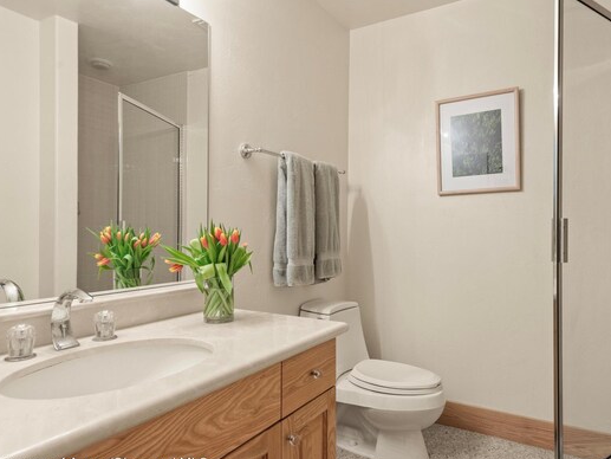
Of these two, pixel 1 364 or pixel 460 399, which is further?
pixel 460 399

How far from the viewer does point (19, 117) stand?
112 centimetres

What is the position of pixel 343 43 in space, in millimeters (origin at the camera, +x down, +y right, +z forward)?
(-1177, 243, 2638)

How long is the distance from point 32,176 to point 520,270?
2.10 m

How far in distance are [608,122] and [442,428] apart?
68.2 inches

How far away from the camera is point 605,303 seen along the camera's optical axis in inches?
66.9

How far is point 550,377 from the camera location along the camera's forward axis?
2.02 metres

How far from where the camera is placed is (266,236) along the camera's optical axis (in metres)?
2.00

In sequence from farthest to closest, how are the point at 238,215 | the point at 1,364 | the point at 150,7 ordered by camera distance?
the point at 238,215
the point at 150,7
the point at 1,364

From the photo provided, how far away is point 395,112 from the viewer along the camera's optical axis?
2.51 metres

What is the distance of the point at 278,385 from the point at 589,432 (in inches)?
56.8

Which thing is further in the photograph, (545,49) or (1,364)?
(545,49)

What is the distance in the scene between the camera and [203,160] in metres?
1.68

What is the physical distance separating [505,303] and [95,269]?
191 centimetres

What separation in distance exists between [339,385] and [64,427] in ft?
4.97

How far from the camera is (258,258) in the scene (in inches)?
76.9

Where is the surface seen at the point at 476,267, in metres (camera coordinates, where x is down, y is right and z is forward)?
(0.21, 0.94, 2.22)

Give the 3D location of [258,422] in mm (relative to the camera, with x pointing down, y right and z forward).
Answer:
(442, -107, 955)

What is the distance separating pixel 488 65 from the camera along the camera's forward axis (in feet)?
7.22

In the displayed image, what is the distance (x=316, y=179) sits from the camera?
215cm

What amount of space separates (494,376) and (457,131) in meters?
1.34

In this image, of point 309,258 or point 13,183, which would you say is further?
point 309,258

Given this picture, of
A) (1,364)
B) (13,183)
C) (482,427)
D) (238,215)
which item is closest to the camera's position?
(1,364)
